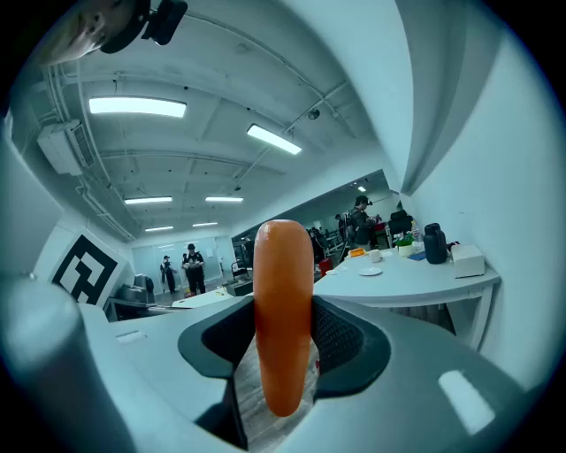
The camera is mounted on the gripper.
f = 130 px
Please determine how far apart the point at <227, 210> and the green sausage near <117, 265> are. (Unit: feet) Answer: Not in frame
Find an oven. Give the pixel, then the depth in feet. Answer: Not visible
Point to a plate. Answer: <370, 272>
Let me check the distance from the point at <217, 184> to the point at <299, 246>. (Unit: feet) Answer: Approximately 15.1 feet
Find the orange sausage. Give the pixel, then the depth in feet. Answer: <283, 310>, 0.3 feet
